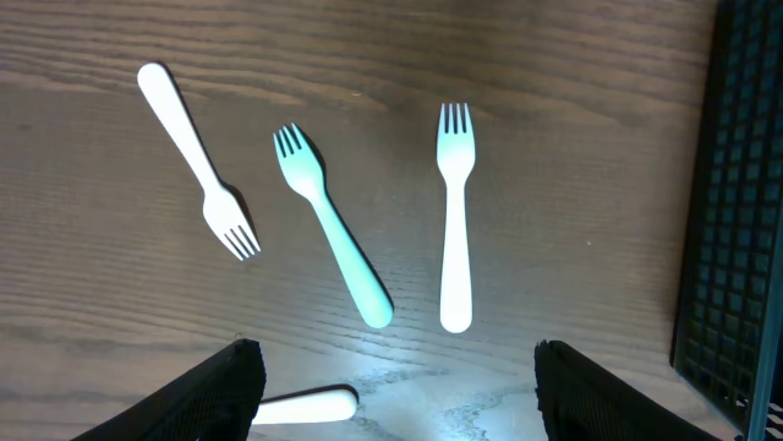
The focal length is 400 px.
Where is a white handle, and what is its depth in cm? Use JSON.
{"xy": [155, 83], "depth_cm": 29.0}
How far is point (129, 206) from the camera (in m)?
0.298
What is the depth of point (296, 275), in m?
0.291
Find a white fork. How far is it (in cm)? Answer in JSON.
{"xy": [224, 214], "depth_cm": 28.5}
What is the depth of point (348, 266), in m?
0.283
